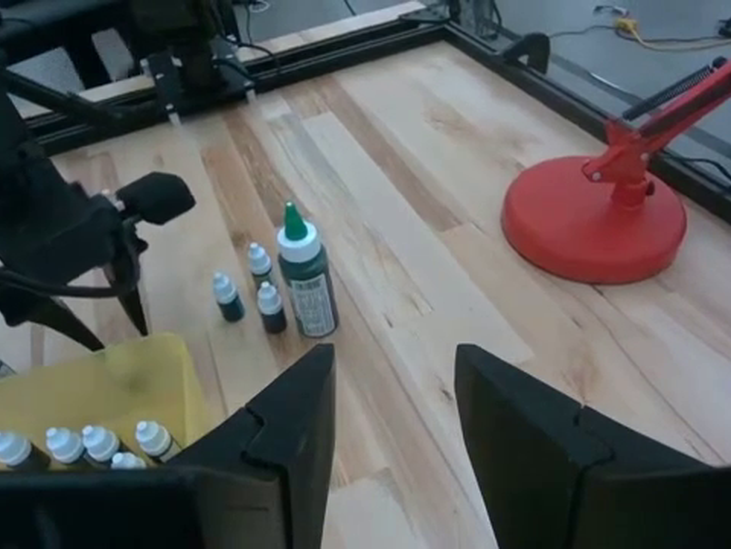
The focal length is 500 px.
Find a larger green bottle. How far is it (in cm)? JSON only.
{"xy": [303, 279], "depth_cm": 34.5}
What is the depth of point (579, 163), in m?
0.464
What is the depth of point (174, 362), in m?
0.329
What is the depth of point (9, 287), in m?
0.303
